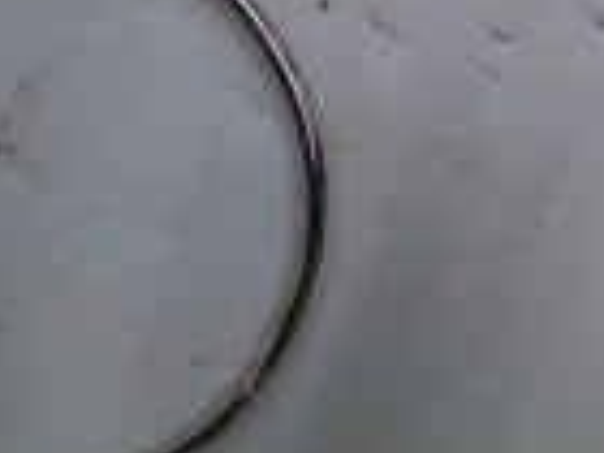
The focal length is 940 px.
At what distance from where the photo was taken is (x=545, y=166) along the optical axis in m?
0.138

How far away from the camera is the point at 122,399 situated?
13.9cm

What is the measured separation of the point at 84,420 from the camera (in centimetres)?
13.9

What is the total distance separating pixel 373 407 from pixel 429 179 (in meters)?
0.034

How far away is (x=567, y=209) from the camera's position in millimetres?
140

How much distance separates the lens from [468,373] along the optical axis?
14.2 cm

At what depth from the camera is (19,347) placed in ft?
0.446

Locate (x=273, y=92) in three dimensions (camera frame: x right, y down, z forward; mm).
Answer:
(-4, -19, 133)

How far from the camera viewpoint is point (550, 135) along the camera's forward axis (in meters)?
0.138

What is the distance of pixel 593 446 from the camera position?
0.146 m

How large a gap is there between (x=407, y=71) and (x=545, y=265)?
0.110 feet

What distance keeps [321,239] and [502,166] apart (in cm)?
2.7

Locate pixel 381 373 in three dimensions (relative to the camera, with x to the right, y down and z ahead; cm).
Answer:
(1.1, 2.1, 14.1)

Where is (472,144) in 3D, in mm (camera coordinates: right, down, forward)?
(23, -12, 137)

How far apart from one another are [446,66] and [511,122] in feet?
0.039

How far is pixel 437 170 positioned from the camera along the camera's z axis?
0.450 feet

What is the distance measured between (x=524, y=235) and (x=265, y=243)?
0.119ft
